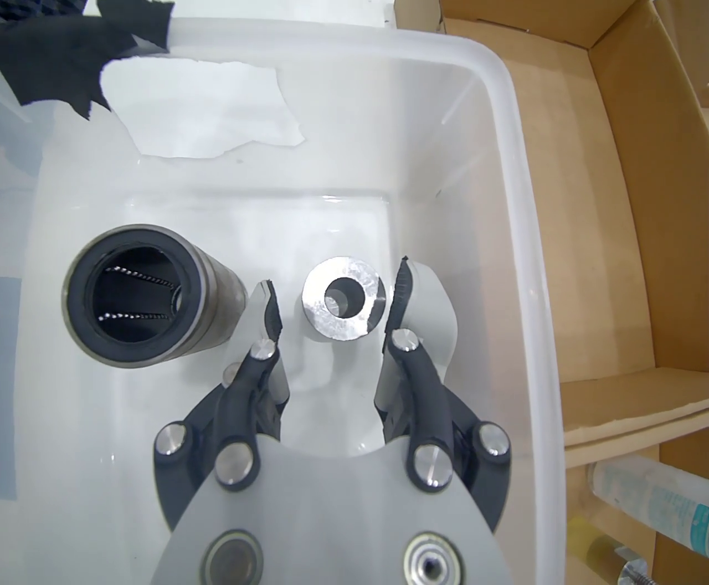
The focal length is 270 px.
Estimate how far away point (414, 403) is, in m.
0.070
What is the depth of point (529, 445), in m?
0.077
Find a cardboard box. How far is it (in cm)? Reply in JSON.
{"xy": [587, 232], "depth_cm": 19.7}
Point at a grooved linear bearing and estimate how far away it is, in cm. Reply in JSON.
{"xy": [148, 293], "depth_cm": 12.0}
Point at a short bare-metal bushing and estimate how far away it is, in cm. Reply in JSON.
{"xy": [320, 317], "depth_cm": 11.8}
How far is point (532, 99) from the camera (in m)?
0.209
